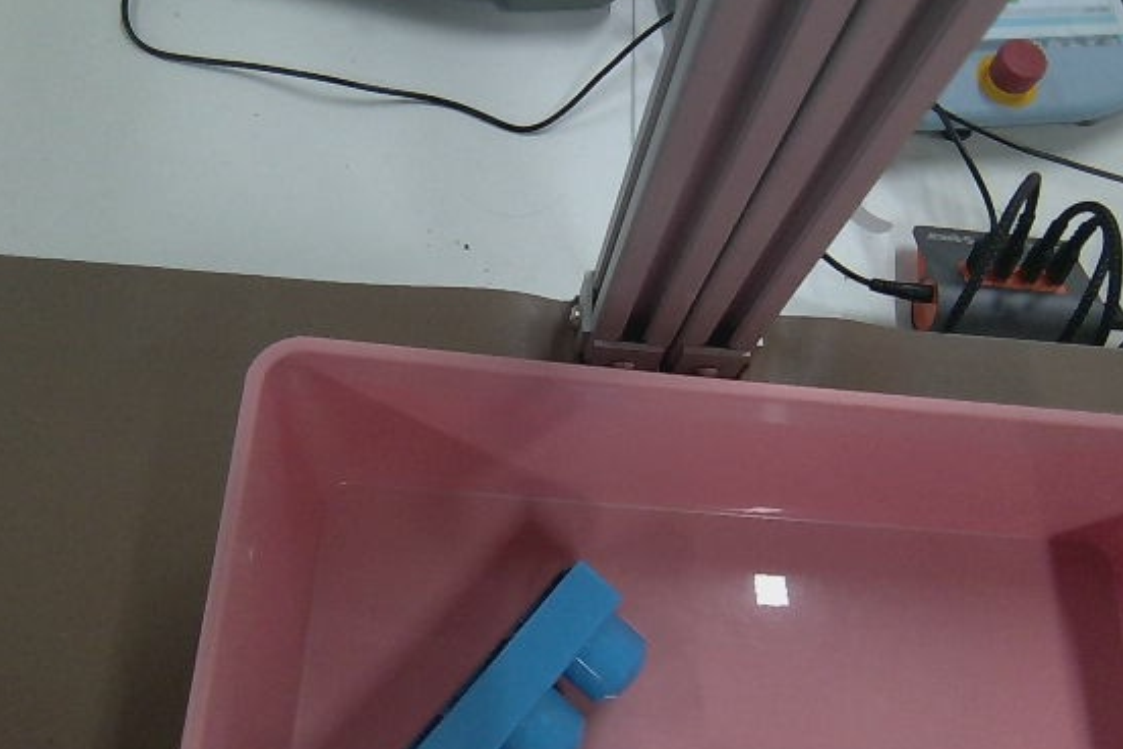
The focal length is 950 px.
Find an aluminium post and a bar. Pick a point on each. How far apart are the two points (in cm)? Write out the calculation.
Aluminium post: at (800, 139), depth ≈ 23.6 cm
Bar: at (491, 731), depth ≈ 28.4 cm
Offset across the image ≈ 18.3 cm
Depth offset = 28.4 - 23.6 = 4.8 cm
Straight-line distance = √(offset across the image² + depth offset²) = √(18.3² + 4.8²) = 18.9 cm
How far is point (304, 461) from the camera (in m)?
0.293
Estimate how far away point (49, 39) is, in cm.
51.8
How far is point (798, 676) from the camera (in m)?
0.335
